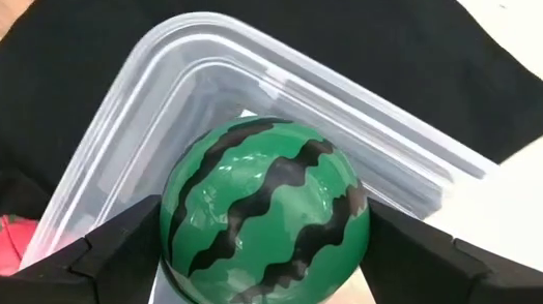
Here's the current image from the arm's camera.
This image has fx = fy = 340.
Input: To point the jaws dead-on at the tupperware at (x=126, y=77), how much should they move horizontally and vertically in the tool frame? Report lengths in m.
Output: Left: 0.043 metres and up: 0.041 metres
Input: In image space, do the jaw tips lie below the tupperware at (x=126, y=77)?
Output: Yes
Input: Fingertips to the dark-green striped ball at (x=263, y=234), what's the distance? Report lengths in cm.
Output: 3.1 centimetres
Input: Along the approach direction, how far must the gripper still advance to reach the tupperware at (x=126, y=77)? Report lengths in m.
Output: 0.009 metres
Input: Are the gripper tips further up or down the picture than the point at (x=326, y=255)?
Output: Up
